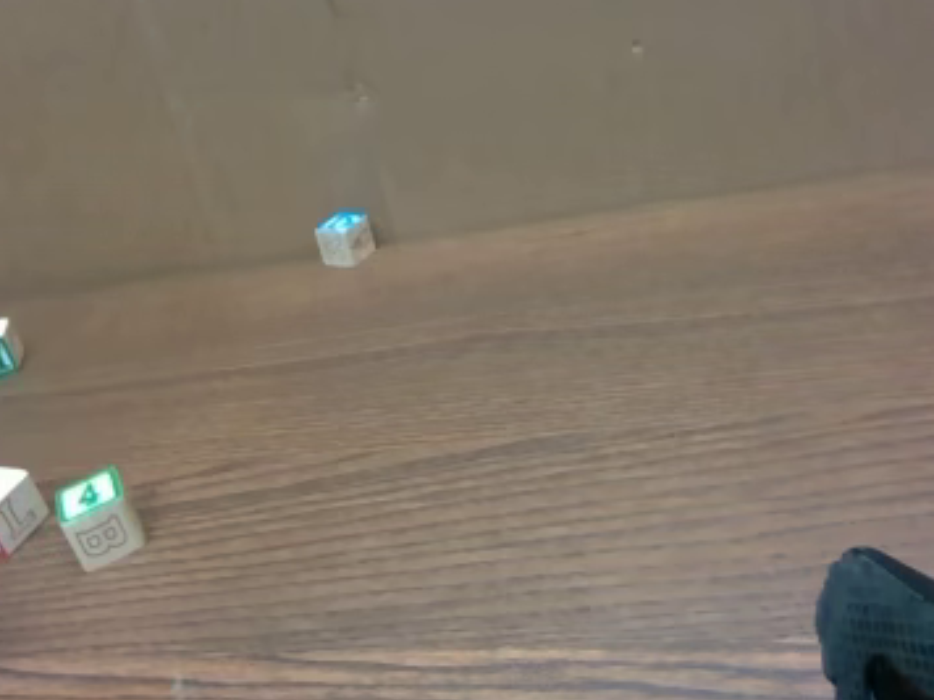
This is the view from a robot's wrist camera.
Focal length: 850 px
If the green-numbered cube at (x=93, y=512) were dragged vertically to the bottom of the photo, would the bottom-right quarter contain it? No
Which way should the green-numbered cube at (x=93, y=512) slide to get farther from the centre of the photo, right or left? Left
